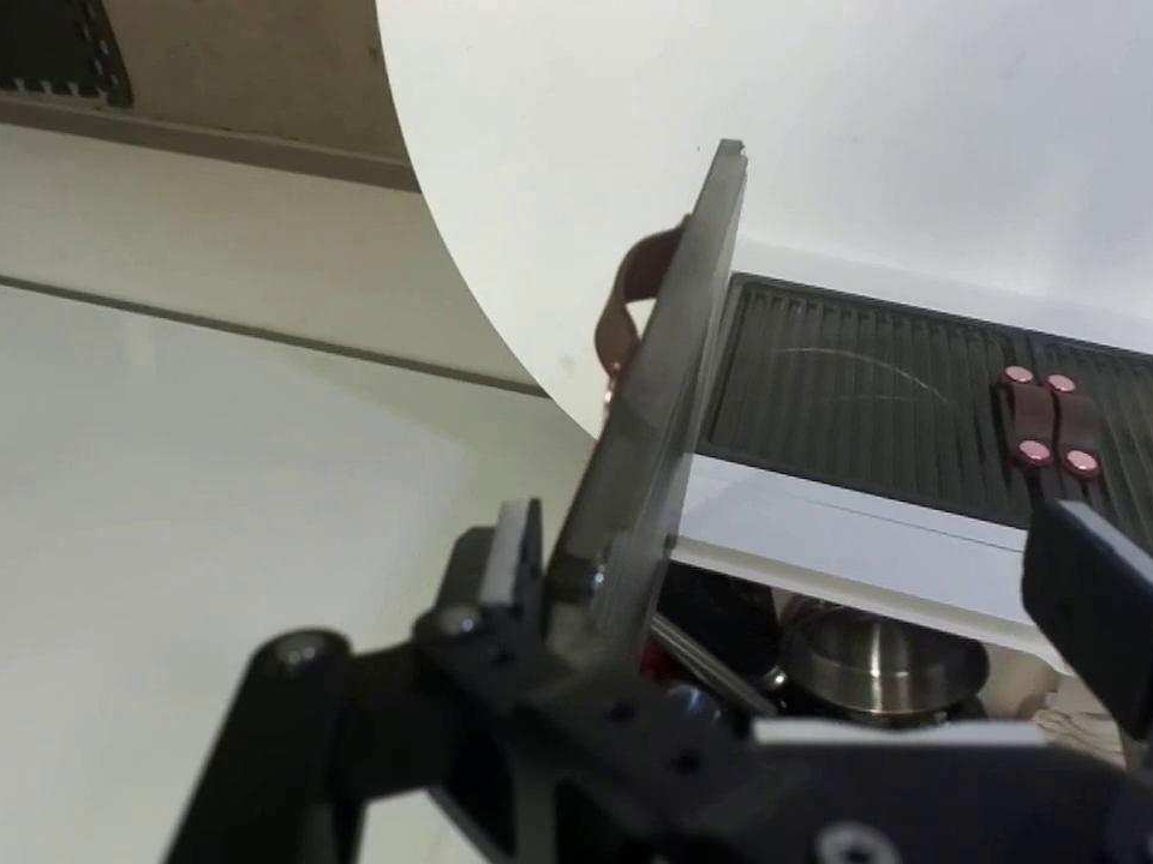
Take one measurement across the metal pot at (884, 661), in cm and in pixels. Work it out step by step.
Real size ≈ 10.3 cm
Edge pixels: (780, 646), (976, 697)
Size in the image = √((976 − 780)² + (697 − 646)²) = 203 px
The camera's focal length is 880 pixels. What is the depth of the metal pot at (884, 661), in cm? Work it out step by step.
Depth = focal length × real size ÷ size in the image = 880 × 10.3 ÷ 203 = 44.7 cm
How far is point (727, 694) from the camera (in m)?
0.474
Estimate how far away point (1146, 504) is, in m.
0.462
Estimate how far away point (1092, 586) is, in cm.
13.9
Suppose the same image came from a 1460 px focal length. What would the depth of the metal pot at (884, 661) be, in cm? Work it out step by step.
Depth = focal length × real size ÷ size in the image = 1460 × 10.3 ÷ 203 = 74.1 cm
